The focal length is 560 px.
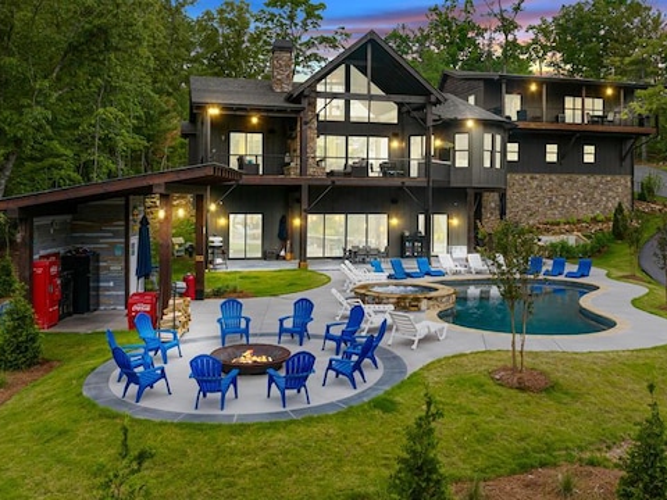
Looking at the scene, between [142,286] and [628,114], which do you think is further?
[628,114]

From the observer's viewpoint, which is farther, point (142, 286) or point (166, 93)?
point (166, 93)

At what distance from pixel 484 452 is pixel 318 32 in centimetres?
4281

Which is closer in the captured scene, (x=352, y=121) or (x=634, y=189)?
(x=352, y=121)

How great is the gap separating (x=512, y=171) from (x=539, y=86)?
5448 millimetres

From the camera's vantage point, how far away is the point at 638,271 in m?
23.3

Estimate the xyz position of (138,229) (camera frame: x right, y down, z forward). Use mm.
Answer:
(-5920, -611, 17160)

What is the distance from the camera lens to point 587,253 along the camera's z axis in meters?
27.4

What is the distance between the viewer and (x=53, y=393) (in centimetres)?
918

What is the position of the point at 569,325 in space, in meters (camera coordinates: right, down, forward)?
(6.28, 2.02, 14.57)

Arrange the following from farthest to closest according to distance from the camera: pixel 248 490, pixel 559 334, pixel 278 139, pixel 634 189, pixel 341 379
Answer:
1. pixel 634 189
2. pixel 278 139
3. pixel 559 334
4. pixel 341 379
5. pixel 248 490

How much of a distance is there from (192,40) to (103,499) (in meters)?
43.2

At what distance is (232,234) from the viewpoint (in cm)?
2788

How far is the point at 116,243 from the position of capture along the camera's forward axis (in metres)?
16.0

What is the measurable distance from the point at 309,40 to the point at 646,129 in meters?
26.0

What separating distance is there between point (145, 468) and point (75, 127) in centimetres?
2216

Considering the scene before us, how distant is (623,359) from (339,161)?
65.3 ft

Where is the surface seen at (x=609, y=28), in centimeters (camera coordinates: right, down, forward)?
(2524, -2027, 4990)

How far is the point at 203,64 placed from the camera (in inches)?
1683

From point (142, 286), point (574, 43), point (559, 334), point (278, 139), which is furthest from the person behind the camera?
point (574, 43)

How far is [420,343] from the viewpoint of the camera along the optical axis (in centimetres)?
1214

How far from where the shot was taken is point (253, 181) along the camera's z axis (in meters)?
24.9

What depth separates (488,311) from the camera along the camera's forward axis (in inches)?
654
